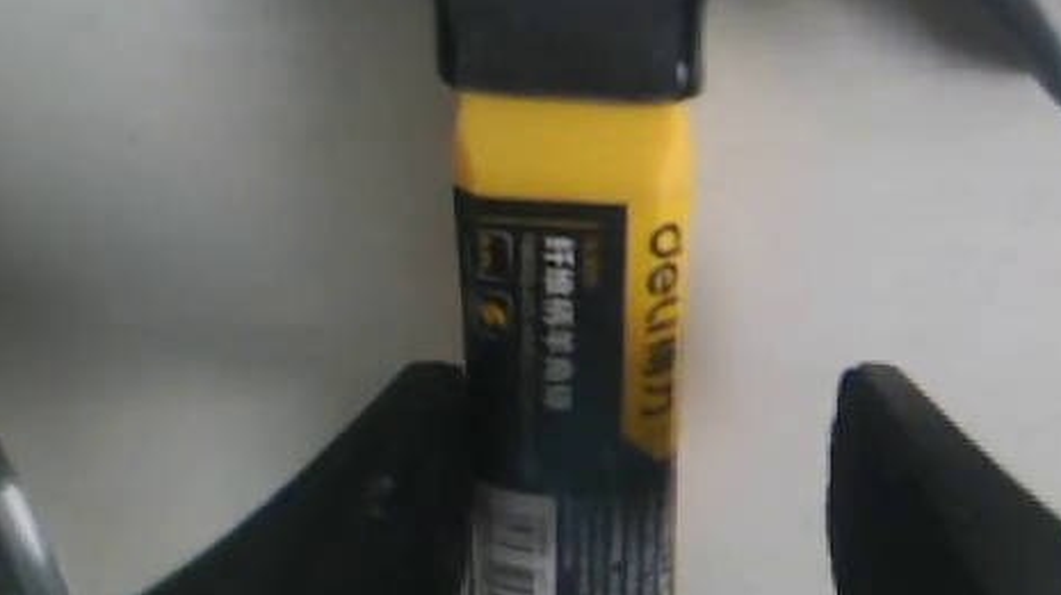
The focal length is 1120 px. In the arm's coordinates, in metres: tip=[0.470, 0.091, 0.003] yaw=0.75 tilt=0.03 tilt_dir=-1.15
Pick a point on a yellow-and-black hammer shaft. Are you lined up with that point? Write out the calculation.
Yellow-and-black hammer shaft: pixel (573, 190)
Going straight down, the gripper lands at: (663, 438)
Offset right in the image: about -0.010 m
Offset up in the image: about 0.029 m
Image right, in the arm's axes = (cos(yaw), sin(yaw)) = (cos(0.75), sin(0.75)) = (0.732, 0.682)
Image up, in the arm's axes = (-sin(yaw), cos(yaw)) = (-0.682, 0.732)
Move = offset right * image right + offset up * image up = -0.010 * (0.732, 0.682) + 0.029 * (-0.682, 0.732) = (-0.027, 0.014) m
Goal = tip + move = (0.470, 0.091) + (-0.027, 0.014) = (0.443, 0.105) m
Length of the move = sqrt((-0.027)^2 + 0.014^2) = 0.030 m
Lined up (within 0.02 m)? 0.030 >= 0.02, so no
